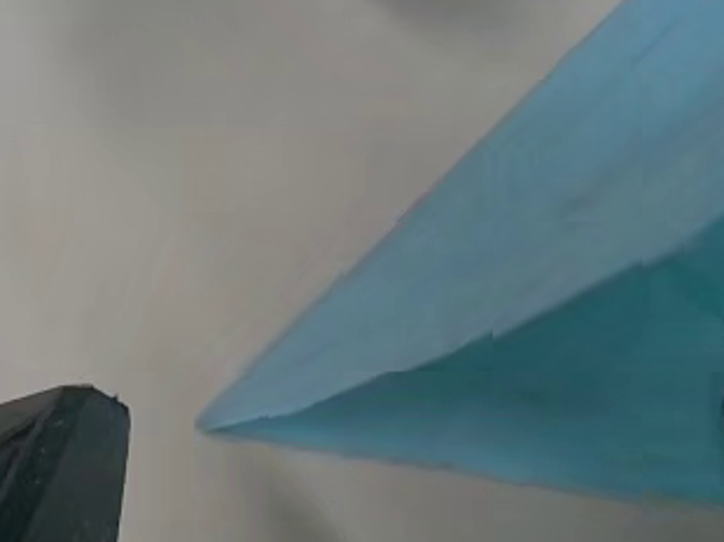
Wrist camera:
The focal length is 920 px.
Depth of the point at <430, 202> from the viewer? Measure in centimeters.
13cm.

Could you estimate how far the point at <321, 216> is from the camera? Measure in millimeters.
142mm.

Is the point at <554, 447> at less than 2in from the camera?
Nope.

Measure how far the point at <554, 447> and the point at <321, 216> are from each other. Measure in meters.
0.06m.

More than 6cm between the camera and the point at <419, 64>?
Yep.

